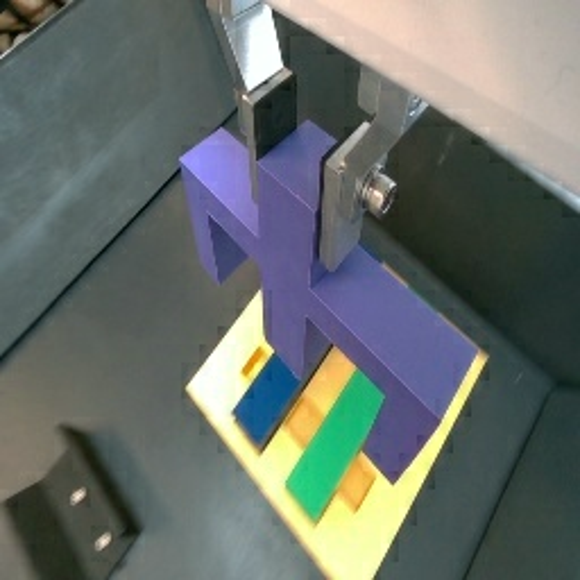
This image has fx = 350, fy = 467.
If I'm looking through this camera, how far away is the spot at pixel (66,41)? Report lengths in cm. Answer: 46.5
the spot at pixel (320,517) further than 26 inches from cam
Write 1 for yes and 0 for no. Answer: 0
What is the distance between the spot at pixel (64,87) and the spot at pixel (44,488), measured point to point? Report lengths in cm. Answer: 38.2
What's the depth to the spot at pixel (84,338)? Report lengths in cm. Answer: 46.9
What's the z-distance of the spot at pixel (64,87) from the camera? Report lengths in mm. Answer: 470
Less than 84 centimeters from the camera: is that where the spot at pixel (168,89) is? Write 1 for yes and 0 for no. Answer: 1
